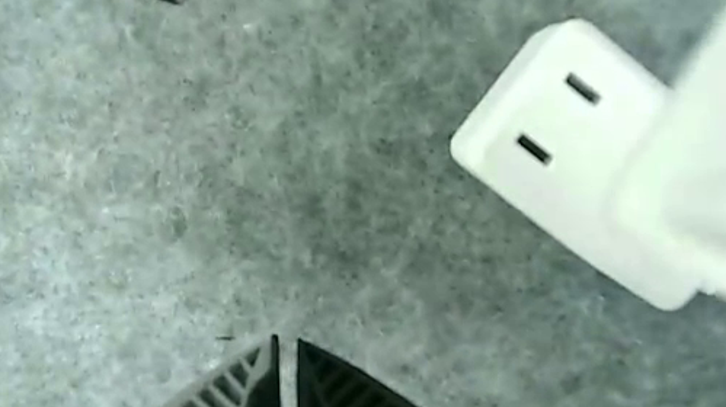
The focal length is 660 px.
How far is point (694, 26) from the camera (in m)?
0.122
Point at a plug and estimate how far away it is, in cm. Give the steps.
Location: (553, 133)
Opposite edges: (556, 238), (667, 96)
Apparent span = √((667 - 556)² + (238 - 96)²) = 180 px
Physical span ≈ 2.8 cm
Distance from the camera = focal length · physical span / apparent span = 660 · 2.8 / 180 = 10.3 cm
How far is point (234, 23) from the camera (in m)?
0.135
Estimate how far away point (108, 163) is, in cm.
14.4
